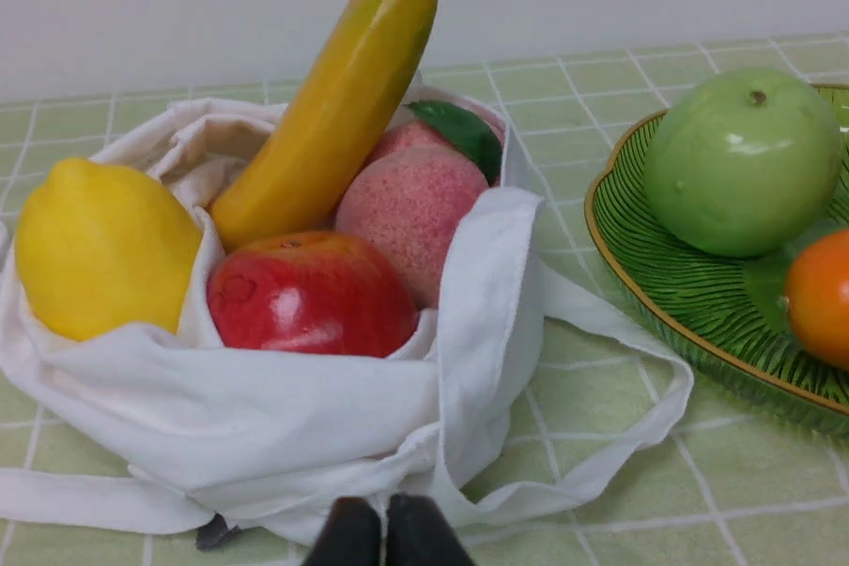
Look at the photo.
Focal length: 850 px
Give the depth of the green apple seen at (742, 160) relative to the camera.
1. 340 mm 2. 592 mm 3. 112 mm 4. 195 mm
1
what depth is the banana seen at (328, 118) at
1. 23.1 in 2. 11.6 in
2
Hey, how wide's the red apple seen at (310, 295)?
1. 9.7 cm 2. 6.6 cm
2
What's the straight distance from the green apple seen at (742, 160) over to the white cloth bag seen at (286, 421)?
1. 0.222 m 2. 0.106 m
1
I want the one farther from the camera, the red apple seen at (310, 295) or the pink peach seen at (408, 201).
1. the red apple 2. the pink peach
2
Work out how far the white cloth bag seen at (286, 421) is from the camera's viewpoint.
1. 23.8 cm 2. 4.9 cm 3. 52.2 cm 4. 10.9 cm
1
